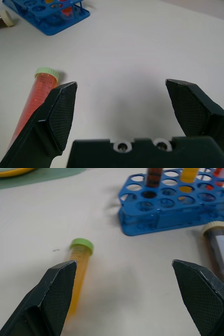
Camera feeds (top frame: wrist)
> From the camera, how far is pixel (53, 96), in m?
0.072 m.
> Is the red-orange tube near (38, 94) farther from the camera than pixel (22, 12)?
No.
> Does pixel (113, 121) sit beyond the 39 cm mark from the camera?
No.
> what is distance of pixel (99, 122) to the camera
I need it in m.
0.184 m.
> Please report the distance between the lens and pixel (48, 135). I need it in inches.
2.5 in.
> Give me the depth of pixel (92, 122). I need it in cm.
18.4 cm.
